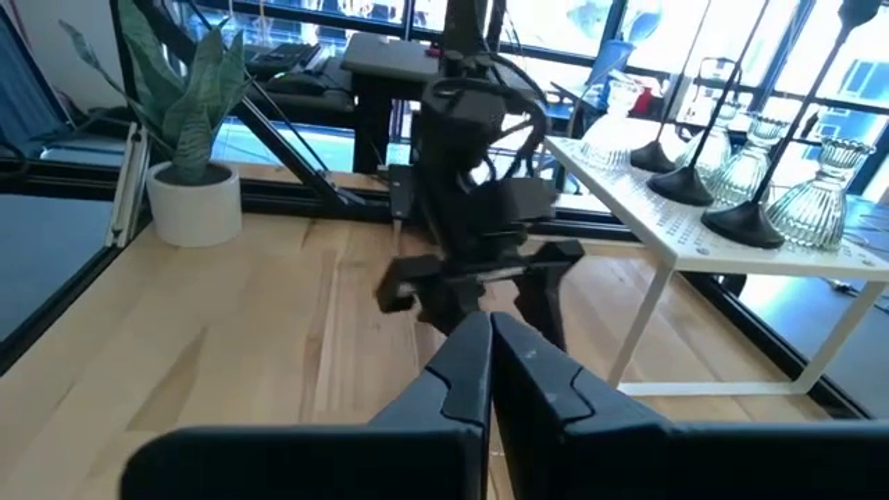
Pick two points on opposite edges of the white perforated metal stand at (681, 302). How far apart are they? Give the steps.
Actual size ≈ 16.5 cm
Opposite edges: (647, 395), (709, 230)
Size in the image = √((709 − 647)² + (395 − 230)²) = 176 px
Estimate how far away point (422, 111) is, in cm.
33.7
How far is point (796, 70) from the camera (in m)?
3.51
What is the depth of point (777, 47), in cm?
346.3
